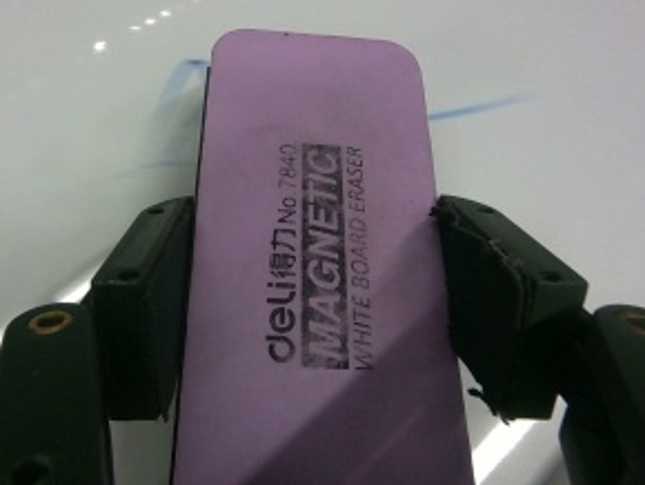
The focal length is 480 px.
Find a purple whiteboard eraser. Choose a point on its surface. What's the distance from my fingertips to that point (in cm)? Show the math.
Where the fingertips would meet: pixel (310, 250), depth ≈ 11.4 cm
Purple whiteboard eraser: pixel (323, 385), depth ≈ 7.7 cm
Ahead = object depth − fingertip depth = 7.7 − 11.4 = -3.7 cm
Right of the fingertips ≈ -0.1 cm
Down from the fingertips ≈ 1.9 cm
Straight-line distance = √(ahead² + right² + down²) = √((-3.7)² + (-0.1)² + 1.9²) = 4.2 cm
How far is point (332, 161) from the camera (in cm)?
9.2
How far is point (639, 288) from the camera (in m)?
0.13
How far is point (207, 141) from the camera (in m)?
0.09
